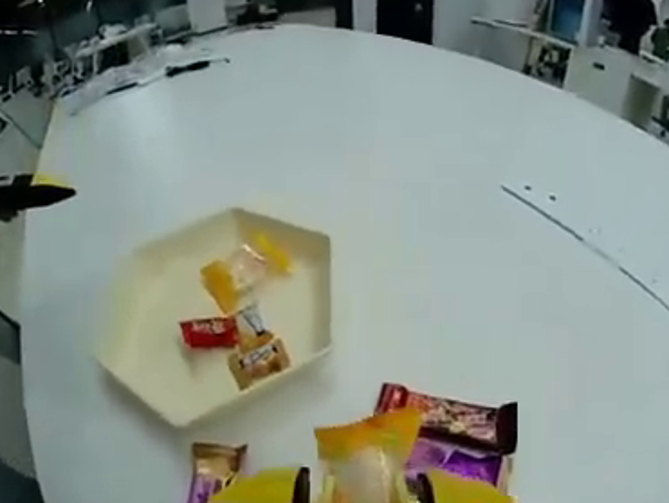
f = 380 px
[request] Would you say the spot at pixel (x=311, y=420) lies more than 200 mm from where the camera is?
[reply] Yes
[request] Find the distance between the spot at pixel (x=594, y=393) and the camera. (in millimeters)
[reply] It's 230 mm away.
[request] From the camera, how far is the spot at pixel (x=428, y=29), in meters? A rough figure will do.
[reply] Around 2.34 m.
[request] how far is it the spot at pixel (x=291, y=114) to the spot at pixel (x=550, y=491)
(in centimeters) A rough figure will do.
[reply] approx 65 cm
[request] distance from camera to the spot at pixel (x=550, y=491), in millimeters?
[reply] It's 182 mm away.
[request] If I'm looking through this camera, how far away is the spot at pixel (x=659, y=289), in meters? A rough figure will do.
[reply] Around 0.30 m.
